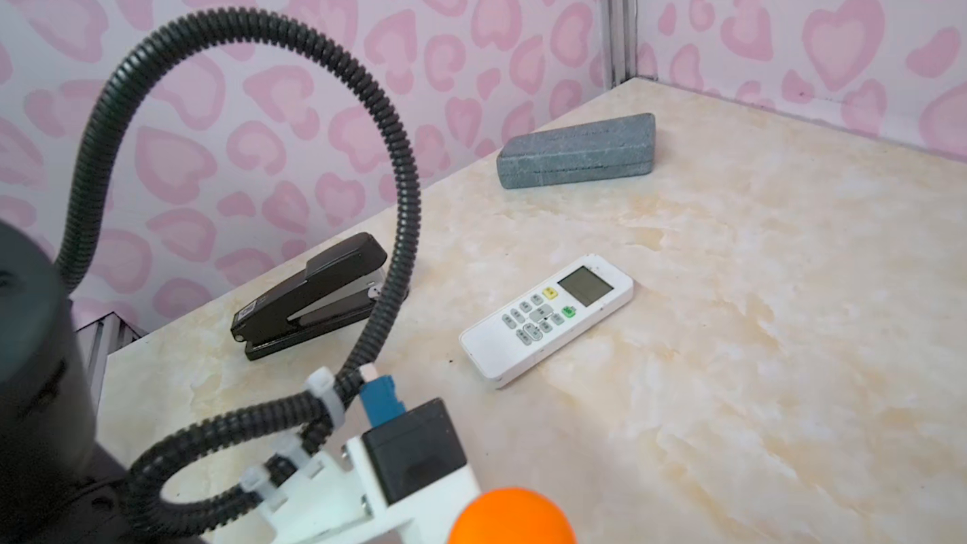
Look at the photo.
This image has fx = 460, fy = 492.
(1) What distance is there between the black stapler @ (326, 296) and the grey case @ (607, 149), in centimetres?
Solution: 29.5
(2) How long is the grey case @ (607, 149), in centimetres?
Solution: 15.8
(3) Depth of the black stapler @ (326, 296) from the viewer, in centimetres?
Solution: 40.0
